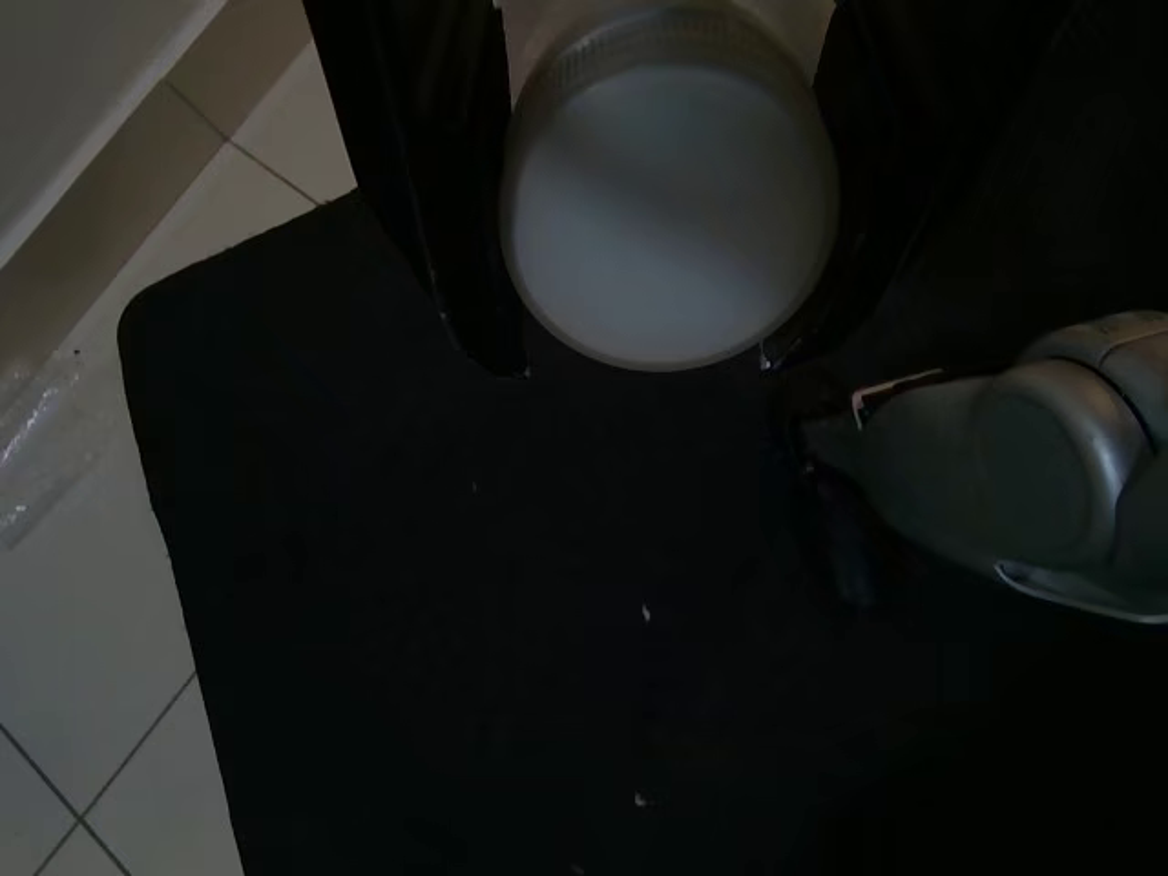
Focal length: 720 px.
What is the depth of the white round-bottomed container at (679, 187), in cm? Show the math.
Real span ≈ 3.5 cm
Edge pixels: (504, 187), (836, 187)
Span in pixels = 836 − 504 = 332 px
Distance = focal length × real span ÷ span in pixels = 720 × 3.5 ÷ 332 = 7.6 cm
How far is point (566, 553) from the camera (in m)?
0.553
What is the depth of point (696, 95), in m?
0.070
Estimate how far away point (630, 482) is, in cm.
55.7
